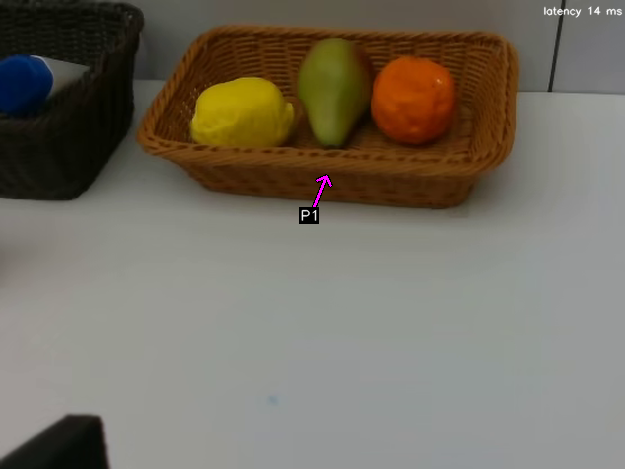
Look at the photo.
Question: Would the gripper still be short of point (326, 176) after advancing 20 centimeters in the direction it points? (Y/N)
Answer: Y

